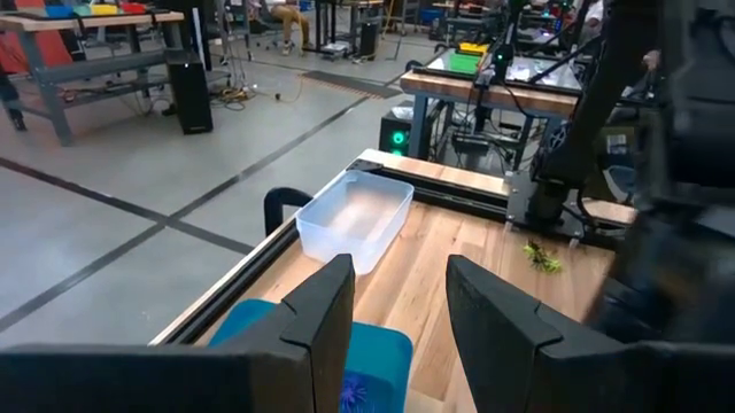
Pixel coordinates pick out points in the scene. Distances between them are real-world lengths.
The distance separating the spot at pixel x=77, y=86 and the spot at pixel x=666, y=193 is roughly 165.4 inches.
Measured point to point, the spot at pixel x=633, y=60 and the spot at pixel x=443, y=361 are 16.0 inches apart.
From the lens, the spot at pixel x=396, y=308 is about 19.0 inches away.
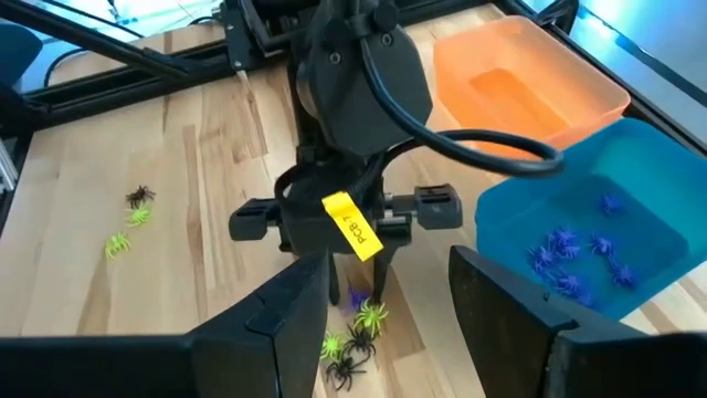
The distance separating the spot at pixel x=92, y=128 and the spot at pixel x=138, y=121 is roughly 2.6 inches.
Measured point to point, the spot at pixel x=166, y=39 and the spot at pixel x=314, y=69 are 23.2 inches apart.
From the lens, the spot at pixel x=166, y=39 is about 24.2 inches away.
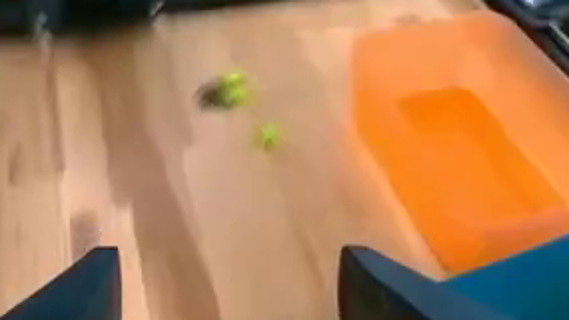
The distance separating the spot at pixel x=358, y=193 and the spot at pixel x=138, y=123 is roughly 7.1 inches.
Measured point to point, the spot at pixel x=450, y=259 and the spot at pixel x=18, y=251 are 11.2 inches apart.
From the lens, the spot at pixel x=250, y=11 is about 24.6 inches away.
